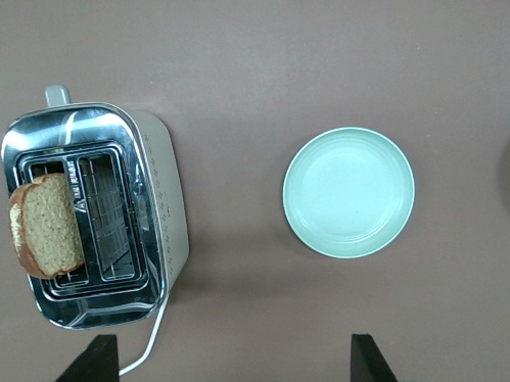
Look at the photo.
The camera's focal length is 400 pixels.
Camera distance of the toast slice at (43, 219)?
A. 9.0 inches
B. 5.1 inches
C. 15.9 inches
D. 2.9 inches
C. 15.9 inches
How big is the toast slice at (43, 219) along its longest side?
A. 6.6 inches
B. 4.1 inches
B. 4.1 inches
Quick check: how far is the toast slice at (43, 219) from the toaster at (112, 153)?
A. 16.3 inches
B. 7.9 inches
C. 33.7 inches
D. 3.8 inches
D. 3.8 inches
